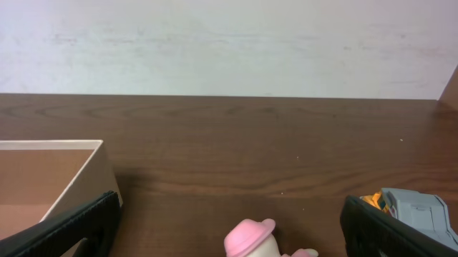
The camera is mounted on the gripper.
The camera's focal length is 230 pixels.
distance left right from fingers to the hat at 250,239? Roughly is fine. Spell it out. Right by two centimetres
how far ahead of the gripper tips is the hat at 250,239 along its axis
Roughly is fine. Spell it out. Eight centimetres
